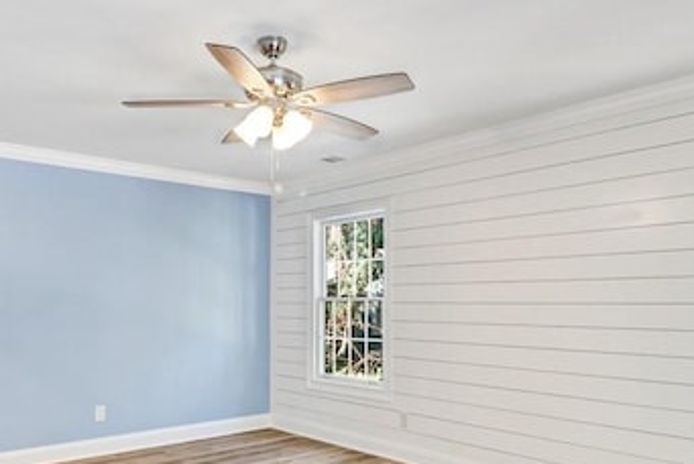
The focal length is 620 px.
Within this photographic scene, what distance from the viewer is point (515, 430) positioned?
14.2 feet

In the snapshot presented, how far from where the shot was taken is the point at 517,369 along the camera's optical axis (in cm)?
438

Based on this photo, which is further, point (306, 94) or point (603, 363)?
point (603, 363)

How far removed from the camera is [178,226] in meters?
5.79

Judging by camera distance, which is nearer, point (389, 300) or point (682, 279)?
point (682, 279)

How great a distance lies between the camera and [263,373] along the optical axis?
631cm

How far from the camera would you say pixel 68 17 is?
276 centimetres

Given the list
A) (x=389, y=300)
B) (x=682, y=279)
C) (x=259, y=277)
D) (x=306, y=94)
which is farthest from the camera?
(x=259, y=277)

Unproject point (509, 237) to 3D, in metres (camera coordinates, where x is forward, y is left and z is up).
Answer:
(4.55, -1.14, -0.06)

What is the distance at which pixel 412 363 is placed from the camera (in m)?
5.07

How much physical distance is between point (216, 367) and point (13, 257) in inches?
84.8

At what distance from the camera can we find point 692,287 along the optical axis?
144 inches

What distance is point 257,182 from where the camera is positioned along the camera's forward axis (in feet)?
20.8

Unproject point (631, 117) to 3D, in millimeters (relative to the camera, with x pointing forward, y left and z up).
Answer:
(4018, -1707, 669)

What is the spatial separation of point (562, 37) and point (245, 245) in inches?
154

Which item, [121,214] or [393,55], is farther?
[121,214]

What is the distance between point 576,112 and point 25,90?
3.42m

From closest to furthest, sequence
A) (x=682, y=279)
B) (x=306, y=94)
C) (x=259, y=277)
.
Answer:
(x=306, y=94)
(x=682, y=279)
(x=259, y=277)

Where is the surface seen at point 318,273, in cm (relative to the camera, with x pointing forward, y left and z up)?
(611, 30, -44)

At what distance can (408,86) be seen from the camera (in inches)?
109

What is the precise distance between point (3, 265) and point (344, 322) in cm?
301

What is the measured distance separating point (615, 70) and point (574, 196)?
898mm

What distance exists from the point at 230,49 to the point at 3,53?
148cm
